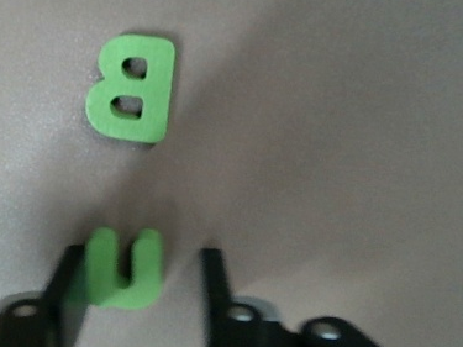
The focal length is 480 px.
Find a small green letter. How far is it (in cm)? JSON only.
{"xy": [150, 88], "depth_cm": 14.1}
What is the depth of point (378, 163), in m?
0.149
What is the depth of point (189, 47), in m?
0.145
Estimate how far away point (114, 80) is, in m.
0.141
